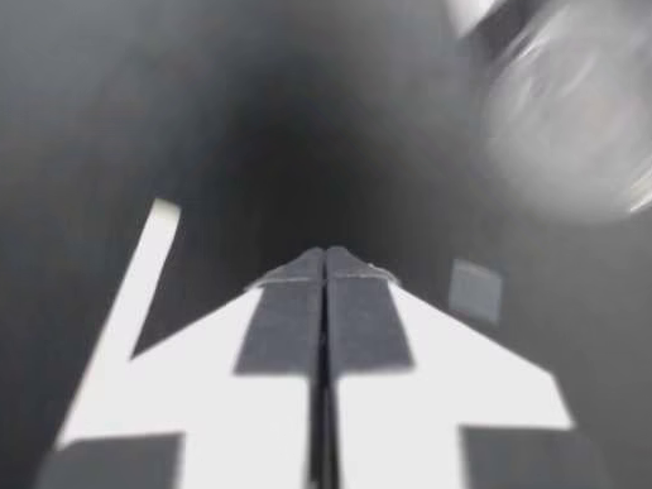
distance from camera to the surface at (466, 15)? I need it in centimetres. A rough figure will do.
32 cm
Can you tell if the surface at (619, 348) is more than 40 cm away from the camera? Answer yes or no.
No
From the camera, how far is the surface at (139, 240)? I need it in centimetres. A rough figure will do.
24 cm
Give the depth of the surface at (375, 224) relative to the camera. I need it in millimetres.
267 mm
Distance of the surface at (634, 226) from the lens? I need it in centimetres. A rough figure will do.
30 cm
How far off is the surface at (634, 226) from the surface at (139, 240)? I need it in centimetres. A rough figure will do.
18 cm
